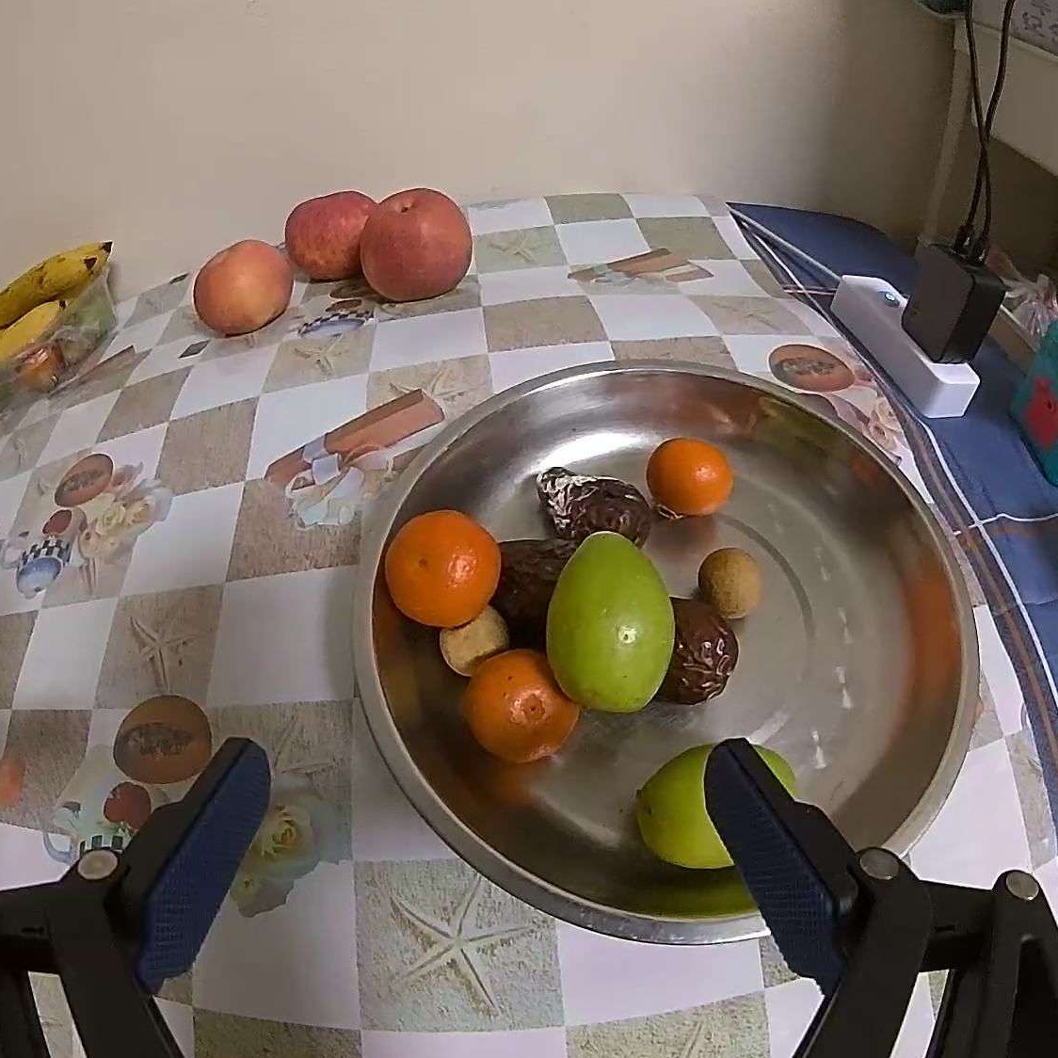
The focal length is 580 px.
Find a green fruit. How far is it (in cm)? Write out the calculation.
Position in the image: (608, 607)
Edges: (590, 708), (631, 543)
Apparent size = sqrt((631 - 590)**2 + (708 - 543)**2) = 170 px
True size ~ 5.0 cm
Depth = focal length * true size / apparent size = 580 * 5.0 / 170 = 17.1 cm
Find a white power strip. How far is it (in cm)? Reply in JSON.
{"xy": [864, 301], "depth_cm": 28.0}
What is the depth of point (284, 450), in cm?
28.4
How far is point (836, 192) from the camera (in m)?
0.394
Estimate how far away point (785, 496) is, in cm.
23.4
